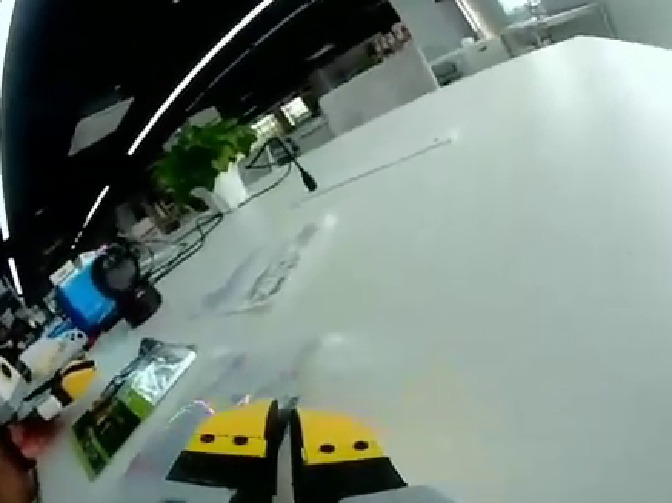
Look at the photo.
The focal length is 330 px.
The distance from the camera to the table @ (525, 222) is 17.7 centimetres.
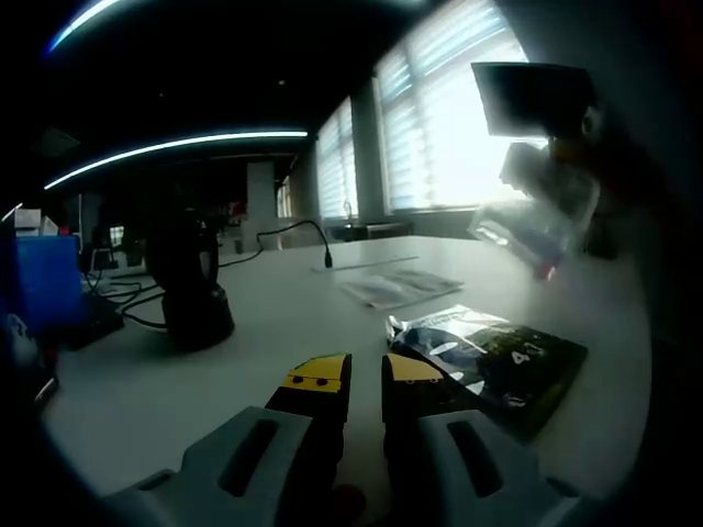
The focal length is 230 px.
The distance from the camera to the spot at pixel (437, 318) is 22.9 centimetres.
